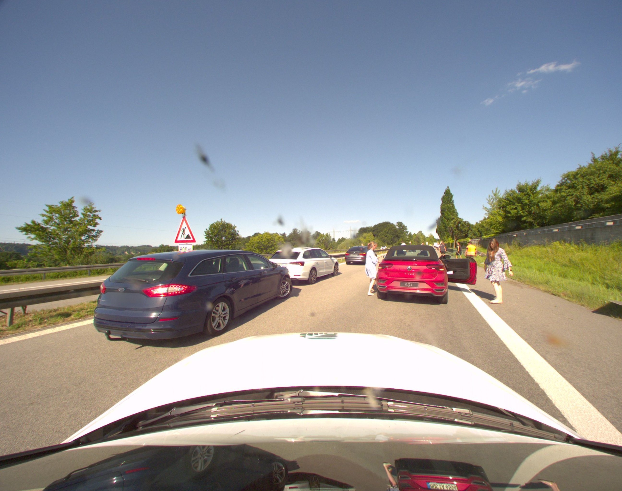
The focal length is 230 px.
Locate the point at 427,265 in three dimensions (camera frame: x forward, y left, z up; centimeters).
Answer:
(573, -276, -52)

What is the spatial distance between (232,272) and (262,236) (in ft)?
146

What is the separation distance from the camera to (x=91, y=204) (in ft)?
67.2

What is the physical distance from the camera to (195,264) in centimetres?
394

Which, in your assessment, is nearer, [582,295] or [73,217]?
[582,295]

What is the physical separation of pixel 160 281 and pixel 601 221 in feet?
63.7

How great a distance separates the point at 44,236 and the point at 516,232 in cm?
4162

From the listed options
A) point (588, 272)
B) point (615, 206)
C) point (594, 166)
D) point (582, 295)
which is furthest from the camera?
point (594, 166)

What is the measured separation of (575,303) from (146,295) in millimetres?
9433

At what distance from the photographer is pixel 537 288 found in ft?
26.0

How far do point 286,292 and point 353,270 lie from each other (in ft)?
25.5

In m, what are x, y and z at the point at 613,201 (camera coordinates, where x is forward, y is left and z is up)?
(12.63, -16.18, 2.29)

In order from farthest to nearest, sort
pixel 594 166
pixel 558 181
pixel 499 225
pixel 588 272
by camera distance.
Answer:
1. pixel 499 225
2. pixel 558 181
3. pixel 594 166
4. pixel 588 272

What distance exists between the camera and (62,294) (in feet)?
16.2

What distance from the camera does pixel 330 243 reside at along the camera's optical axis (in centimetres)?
7710

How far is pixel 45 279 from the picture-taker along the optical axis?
1373 centimetres

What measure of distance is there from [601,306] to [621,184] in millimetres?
12376

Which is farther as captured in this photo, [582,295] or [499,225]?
[499,225]

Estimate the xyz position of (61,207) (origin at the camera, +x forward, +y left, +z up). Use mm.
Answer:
(19004, 20724, 2929)

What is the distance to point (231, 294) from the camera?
4409 mm

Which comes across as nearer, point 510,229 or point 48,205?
point 48,205

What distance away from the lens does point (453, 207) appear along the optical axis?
55032 mm

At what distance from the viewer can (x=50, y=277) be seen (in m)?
15.5
